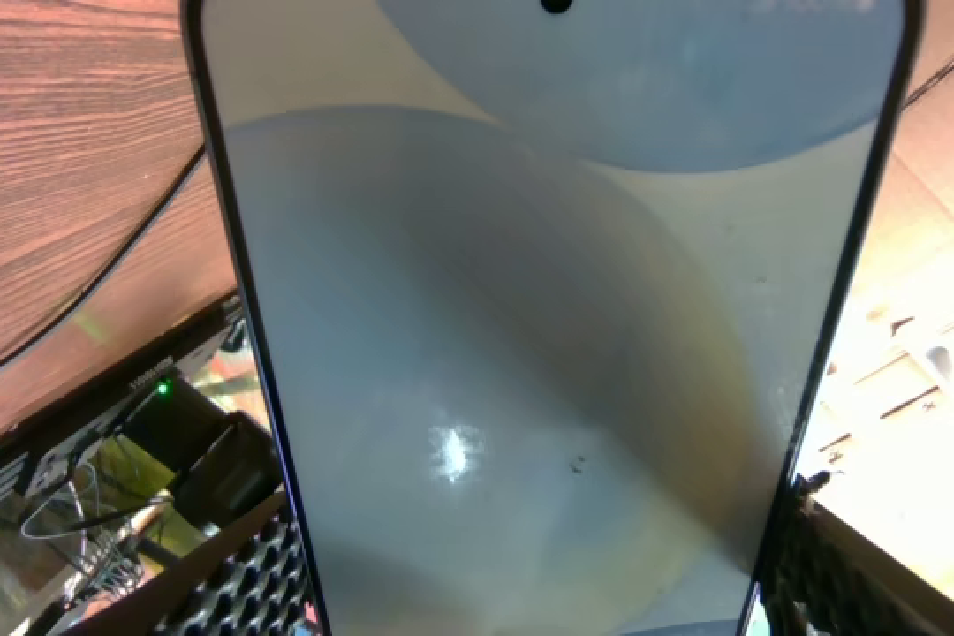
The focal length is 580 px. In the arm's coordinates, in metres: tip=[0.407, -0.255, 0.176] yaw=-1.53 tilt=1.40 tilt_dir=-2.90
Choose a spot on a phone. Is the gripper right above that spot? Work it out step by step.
Phone: pixel (550, 184)
Spot straight below the gripper: (508, 521)
Error right in the picture ~ 0.044 m
Error up in the picture ~ 0.020 m
Picture right, in the arm's axes = (cos(yaw), sin(yaw)) = (cos(-1.53), sin(-1.53)) = (0.041, -0.999)
Picture up, in the arm's axes = (-sin(yaw), cos(yaw)) = (0.999, 0.041)
Move = error right * picture right + error up * picture up = 0.044 * (0.041, -0.999) + 0.020 * (0.999, 0.041) = (0.022, -0.043) m
Goal = tip + move = (0.407, -0.255) + (0.022, -0.043) = (0.429, -0.298) m
Length of the move = sqrt(0.022**2 + (-0.043)**2) = 0.048 m
Lined up (within 0.02 m)? 0.048 >= 0.02, so no
